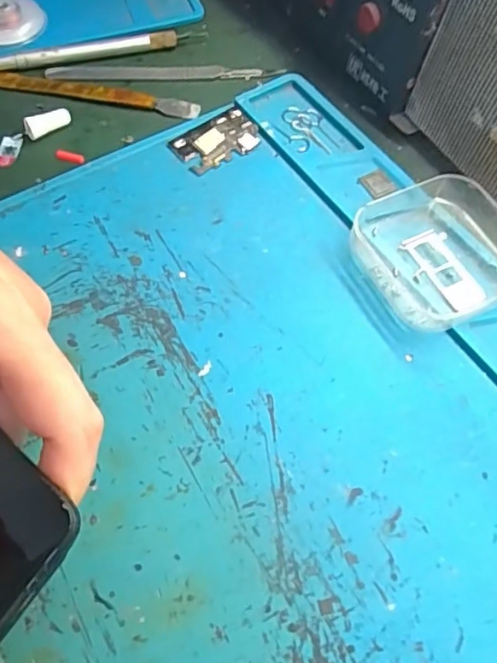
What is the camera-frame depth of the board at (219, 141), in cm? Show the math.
Opposite edges: (181, 160), (253, 122)
Physical size across the line of sight ≈ 4.1 cm
Apparent size = √((253 - 181)² + (160 - 122)²) = 81 px
Focal length ≈ 580 px
Distance from the camera = focal length × physical size / apparent size = 580 × 4.1 / 81 = 29.4 cm
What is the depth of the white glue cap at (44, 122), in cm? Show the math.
Opposite edges: (24, 130), (71, 118)
Physical size across the line of sight ≈ 2.5 cm
Apparent size = √((71 - 24)² + (130 - 118)²) = 49 px
Distance from the camera = focal length × physical size / apparent size = 580 × 2.5 / 49 = 29.6 cm
